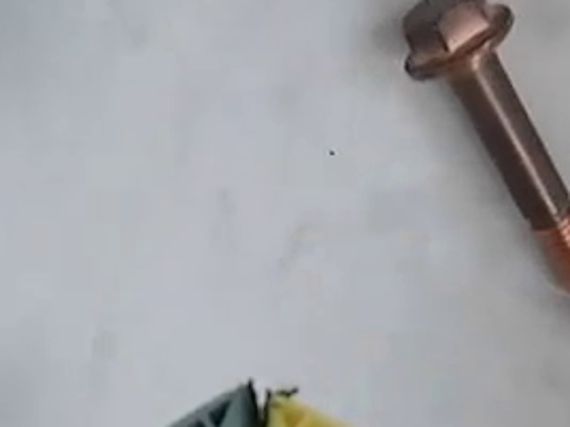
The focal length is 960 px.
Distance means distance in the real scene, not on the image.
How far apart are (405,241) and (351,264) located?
1.2cm

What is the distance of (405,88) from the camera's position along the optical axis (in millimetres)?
187

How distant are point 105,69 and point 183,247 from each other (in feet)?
0.126

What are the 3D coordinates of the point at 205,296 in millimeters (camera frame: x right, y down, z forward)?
(-17, 17, 199)

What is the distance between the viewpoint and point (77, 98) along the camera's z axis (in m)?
0.188

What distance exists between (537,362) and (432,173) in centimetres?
4.8

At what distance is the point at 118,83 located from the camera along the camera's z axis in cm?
18.7

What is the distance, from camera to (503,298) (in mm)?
199

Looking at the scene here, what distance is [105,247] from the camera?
197 mm

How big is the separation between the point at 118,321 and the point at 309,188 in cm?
4.9

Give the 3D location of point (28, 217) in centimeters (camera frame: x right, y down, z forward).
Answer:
(-5.1, 0.1, 19.5)

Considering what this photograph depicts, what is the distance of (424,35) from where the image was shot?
0.176 meters

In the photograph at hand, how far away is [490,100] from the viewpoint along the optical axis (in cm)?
17.8

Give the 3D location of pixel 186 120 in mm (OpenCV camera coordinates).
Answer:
(-19, -18, 189)

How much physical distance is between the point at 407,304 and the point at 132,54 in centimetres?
7.5

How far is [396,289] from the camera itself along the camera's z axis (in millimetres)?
198

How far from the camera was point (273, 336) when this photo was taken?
0.661 feet

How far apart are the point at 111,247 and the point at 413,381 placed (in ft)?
0.229
